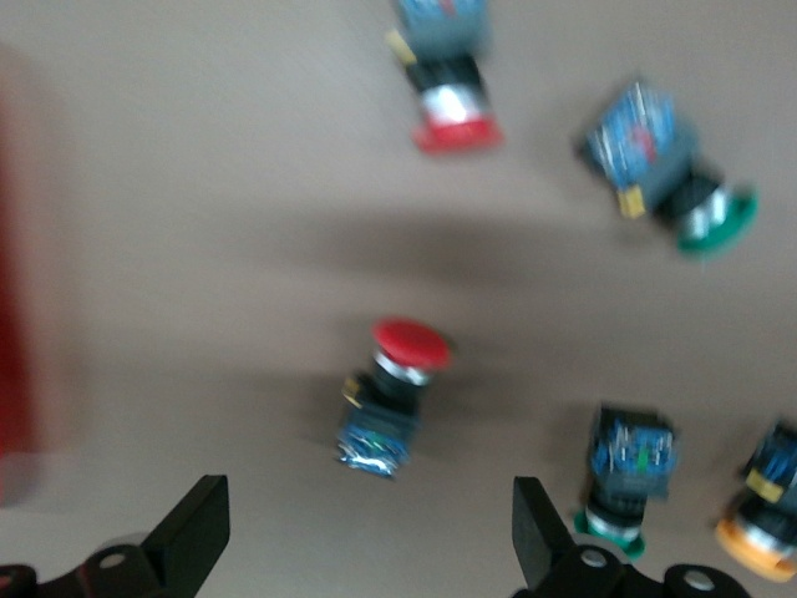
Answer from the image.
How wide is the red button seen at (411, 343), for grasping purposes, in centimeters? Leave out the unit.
3.9
